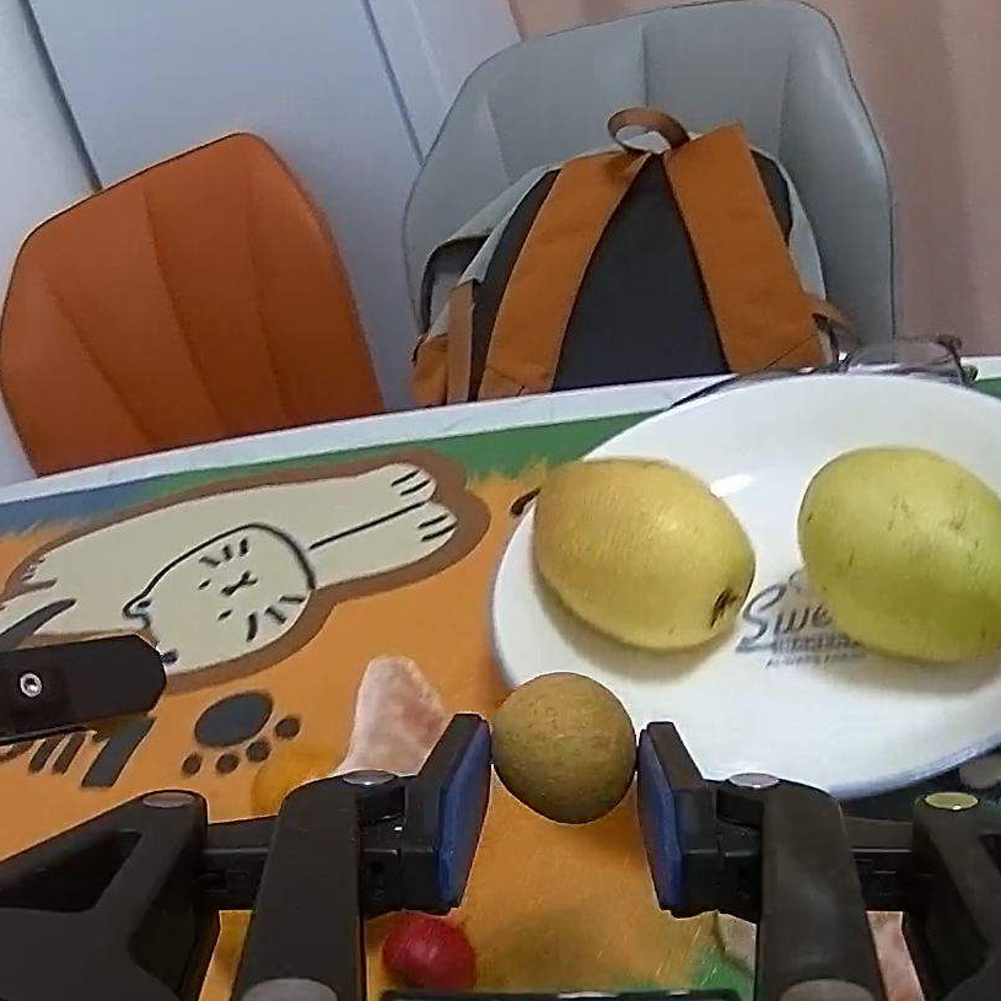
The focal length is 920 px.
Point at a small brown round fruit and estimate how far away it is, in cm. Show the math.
Pixel: (565, 741)
Opposite edges: (563, 673), (563, 822)
Apparent size = 822 − 673 = 149 px
Actual size ≈ 2.3 cm
Depth = focal length × actual size / apparent size = 920 × 2.3 / 149 = 14.2 cm
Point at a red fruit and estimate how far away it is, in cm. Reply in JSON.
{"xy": [428, 952], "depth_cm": 22.0}
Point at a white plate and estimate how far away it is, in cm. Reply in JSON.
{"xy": [782, 697], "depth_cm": 28.0}
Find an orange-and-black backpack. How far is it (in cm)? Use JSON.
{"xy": [627, 264], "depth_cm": 69.8}
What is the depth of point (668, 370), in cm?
66.1
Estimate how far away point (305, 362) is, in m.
1.08
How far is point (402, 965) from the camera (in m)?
0.22
